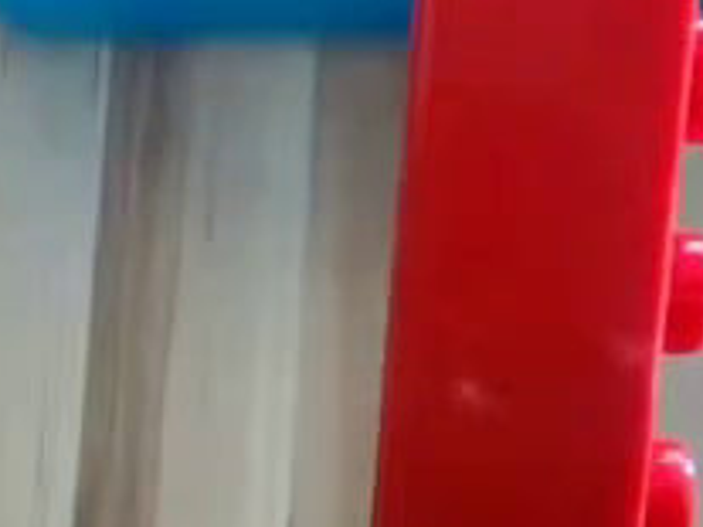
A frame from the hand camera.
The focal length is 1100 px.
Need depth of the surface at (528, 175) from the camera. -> Close to 79 millimetres.
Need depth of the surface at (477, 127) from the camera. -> Close to 80 millimetres.
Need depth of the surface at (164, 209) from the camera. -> Close to 237 millimetres.
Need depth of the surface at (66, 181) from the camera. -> Close to 240 millimetres.
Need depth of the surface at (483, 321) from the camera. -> Close to 80 millimetres.
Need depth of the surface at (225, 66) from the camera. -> Close to 244 millimetres.
